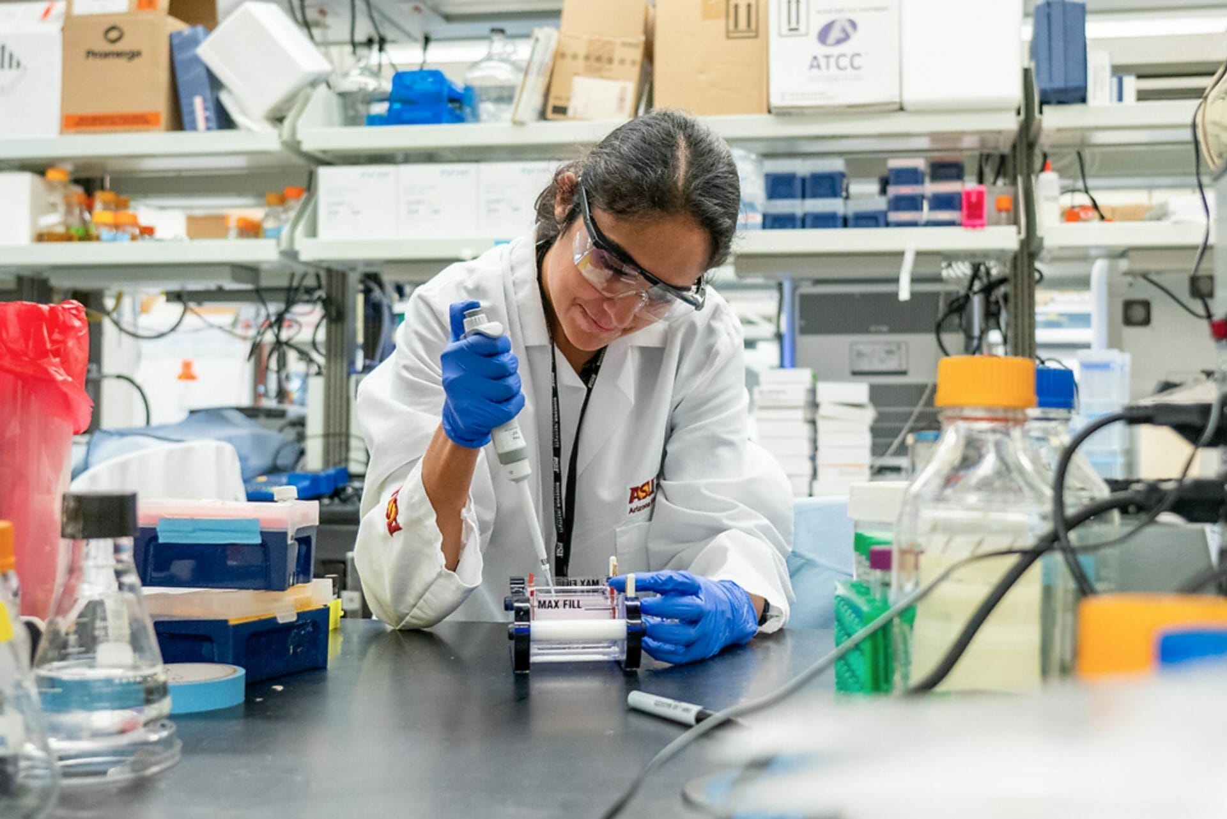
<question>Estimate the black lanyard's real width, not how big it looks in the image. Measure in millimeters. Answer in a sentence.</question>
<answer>The breadth of the black lanyard is about 22 millimeters.</answer>
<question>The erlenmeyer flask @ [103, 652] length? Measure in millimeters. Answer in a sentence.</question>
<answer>The longest visible dimension of the erlenmeyer flask @ [103, 652] is 179 millimeters.</answer>
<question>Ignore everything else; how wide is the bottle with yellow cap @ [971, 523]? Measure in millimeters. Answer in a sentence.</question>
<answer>The bottle with yellow cap @ [971, 523] measures 82 millimeters across.</answer>
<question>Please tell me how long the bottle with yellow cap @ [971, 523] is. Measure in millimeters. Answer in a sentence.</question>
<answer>In the real world, the longest dimension of the bottle with yellow cap @ [971, 523] is about 189 millimeters.</answer>
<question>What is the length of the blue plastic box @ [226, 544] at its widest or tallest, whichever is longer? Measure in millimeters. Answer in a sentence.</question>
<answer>The span of the blue plastic box @ [226, 544] along its longest direction is 134 millimeters.</answer>
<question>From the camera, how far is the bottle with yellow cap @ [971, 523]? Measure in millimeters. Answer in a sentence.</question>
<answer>From the lens, the bottle with yellow cap @ [971, 523] is about 908 millimeters away.</answer>
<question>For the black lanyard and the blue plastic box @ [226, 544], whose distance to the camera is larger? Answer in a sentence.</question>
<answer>Ranking the black lanyard and the blue plastic box @ [226, 544] by depth, the farther comes out as the black lanyard.</answer>
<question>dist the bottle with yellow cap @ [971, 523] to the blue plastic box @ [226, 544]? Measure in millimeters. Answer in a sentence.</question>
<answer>A string stretched from the bottle with yellow cap @ [971, 523] to the blue plastic box @ [226, 544] would measure 545 millimeters.</answer>
